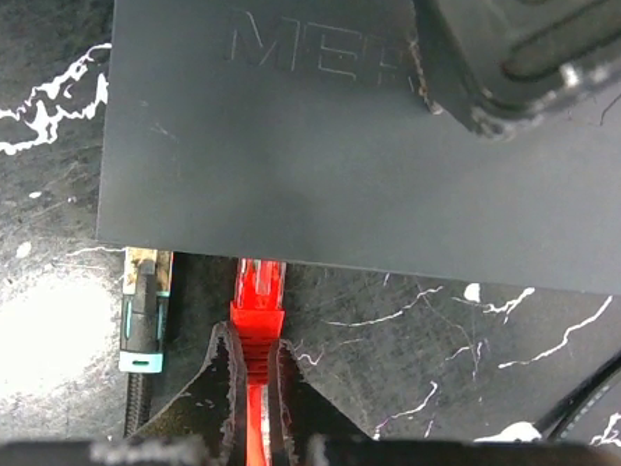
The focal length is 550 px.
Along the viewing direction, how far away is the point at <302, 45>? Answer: 12.8 centimetres
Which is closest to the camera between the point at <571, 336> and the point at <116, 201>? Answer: the point at <116, 201>
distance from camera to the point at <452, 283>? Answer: 17.3 centimetres
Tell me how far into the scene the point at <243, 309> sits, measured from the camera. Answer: 14.0 centimetres
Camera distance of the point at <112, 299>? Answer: 14.8 centimetres
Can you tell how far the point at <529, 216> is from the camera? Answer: 14.8 centimetres
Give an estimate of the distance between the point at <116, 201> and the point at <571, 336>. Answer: 15.2 centimetres
